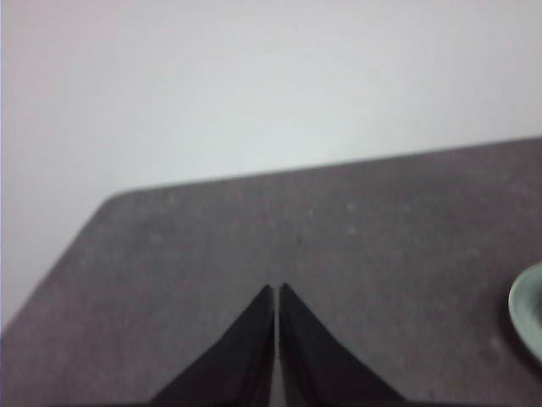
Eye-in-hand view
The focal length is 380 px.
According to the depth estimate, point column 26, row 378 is 35.9 cm from the camera.
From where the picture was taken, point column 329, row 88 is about 69.8 cm away.
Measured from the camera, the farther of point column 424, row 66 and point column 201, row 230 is point column 424, row 66.
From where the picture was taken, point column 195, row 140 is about 71.6 cm away.
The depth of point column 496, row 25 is 67.8 cm.
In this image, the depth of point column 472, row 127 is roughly 75.8 cm.
